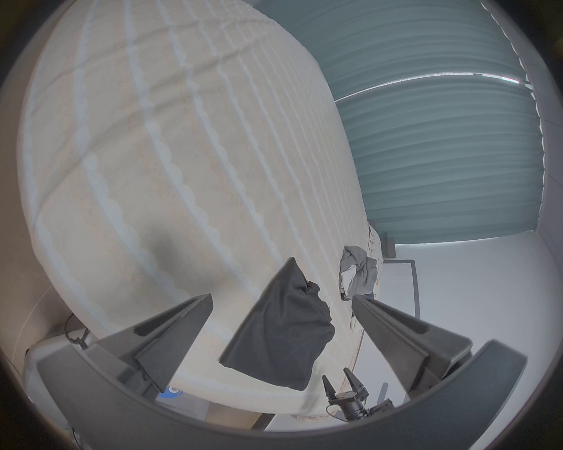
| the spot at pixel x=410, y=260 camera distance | 50.0in |
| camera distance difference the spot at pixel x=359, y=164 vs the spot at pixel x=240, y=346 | 46.9in |
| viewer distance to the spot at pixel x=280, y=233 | 11.4in |
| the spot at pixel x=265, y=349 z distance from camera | 8.3in |
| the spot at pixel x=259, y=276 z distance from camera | 9.4in |
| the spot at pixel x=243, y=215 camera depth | 8.8in |
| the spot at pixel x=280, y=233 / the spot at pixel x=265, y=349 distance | 8.2in |
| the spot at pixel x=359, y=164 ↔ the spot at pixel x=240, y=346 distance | 65.6in |
